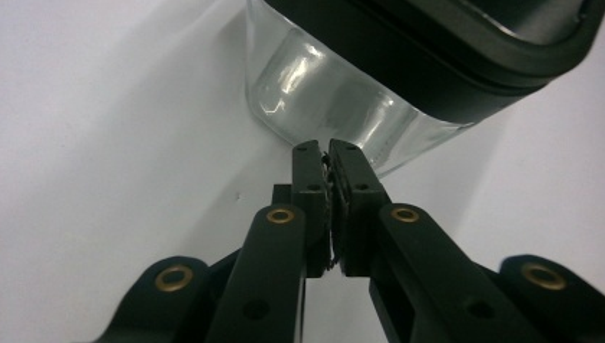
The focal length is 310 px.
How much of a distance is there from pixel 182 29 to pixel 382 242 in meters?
0.13

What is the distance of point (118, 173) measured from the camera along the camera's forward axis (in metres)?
0.12

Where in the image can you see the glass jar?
(334, 107)

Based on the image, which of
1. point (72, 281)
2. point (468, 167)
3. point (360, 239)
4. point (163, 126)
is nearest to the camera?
point (360, 239)

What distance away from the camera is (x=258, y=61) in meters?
0.14

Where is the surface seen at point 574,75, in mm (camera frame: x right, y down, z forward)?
(157, -56, 180)

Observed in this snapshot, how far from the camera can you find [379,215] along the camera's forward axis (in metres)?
0.07

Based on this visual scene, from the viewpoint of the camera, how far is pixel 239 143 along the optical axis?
13.2 centimetres

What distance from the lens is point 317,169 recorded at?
92 millimetres

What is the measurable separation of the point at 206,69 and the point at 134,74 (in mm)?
30

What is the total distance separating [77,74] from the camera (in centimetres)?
12.7

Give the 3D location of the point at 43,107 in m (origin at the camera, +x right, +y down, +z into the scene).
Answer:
(-0.101, -0.025, 0.121)

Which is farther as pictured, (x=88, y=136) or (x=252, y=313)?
(x=88, y=136)

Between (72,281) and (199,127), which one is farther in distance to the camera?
(199,127)

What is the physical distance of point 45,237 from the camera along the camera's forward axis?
0.11 metres

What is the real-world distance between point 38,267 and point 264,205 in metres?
0.08

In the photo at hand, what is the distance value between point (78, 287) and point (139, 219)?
0.03 m

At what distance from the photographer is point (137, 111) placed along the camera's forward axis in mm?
127
